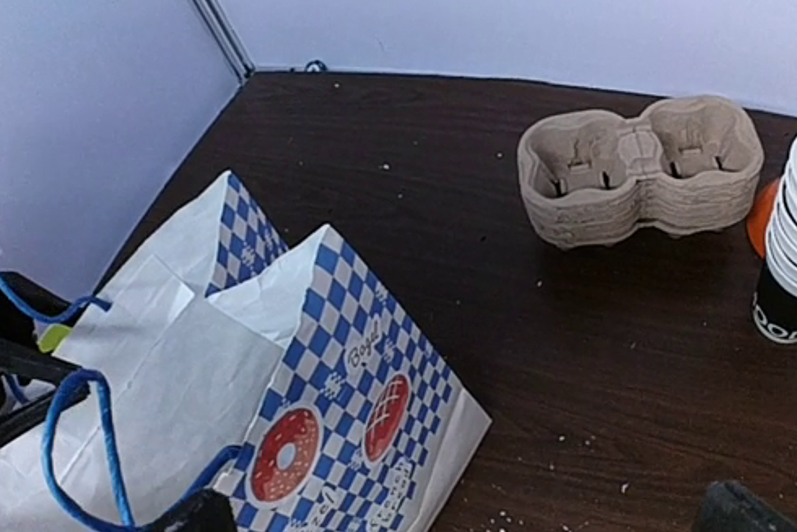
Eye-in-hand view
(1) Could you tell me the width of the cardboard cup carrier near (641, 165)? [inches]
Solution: 3.9 in or so.
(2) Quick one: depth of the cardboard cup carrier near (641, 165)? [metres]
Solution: It's about 0.448 m away.
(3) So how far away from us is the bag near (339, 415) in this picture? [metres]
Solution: Around 0.269 m.
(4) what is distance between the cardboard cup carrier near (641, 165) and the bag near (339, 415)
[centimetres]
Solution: Estimated: 31.8 cm.
